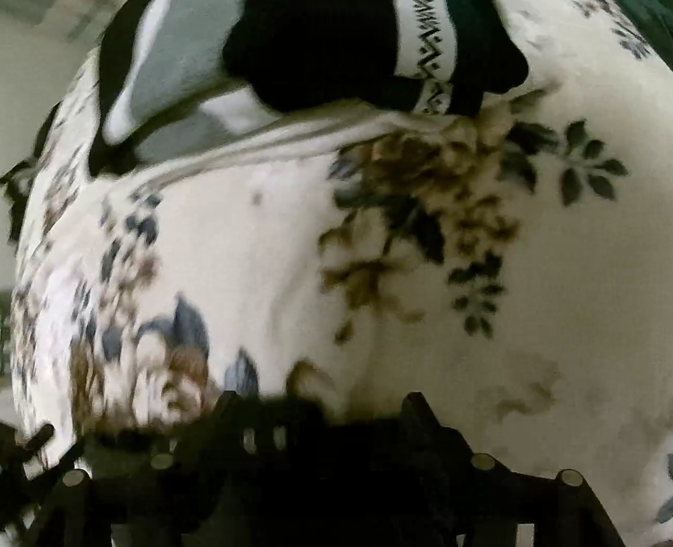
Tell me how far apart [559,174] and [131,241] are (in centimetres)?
34.1

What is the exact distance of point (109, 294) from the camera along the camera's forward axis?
279 mm

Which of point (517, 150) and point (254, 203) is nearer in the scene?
point (517, 150)

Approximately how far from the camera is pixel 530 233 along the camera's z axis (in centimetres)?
14.1

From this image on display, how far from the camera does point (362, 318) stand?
0.172 meters

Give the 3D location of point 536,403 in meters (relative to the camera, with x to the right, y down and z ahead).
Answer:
(0.099, 0.059, 0.128)

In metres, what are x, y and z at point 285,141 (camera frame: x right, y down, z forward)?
(-0.032, -0.087, 0.199)

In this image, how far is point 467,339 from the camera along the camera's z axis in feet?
0.484

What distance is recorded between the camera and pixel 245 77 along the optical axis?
12.6 cm

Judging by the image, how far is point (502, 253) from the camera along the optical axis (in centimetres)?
14.6

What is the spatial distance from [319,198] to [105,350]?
0.922 feet

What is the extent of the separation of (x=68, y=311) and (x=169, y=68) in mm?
378

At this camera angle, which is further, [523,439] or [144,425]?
[144,425]

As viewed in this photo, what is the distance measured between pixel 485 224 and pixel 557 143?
0.069 m

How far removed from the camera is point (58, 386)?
340 millimetres

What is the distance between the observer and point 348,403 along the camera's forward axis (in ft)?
0.549

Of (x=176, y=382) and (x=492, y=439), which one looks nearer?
(x=492, y=439)

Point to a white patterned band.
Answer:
(426, 28)
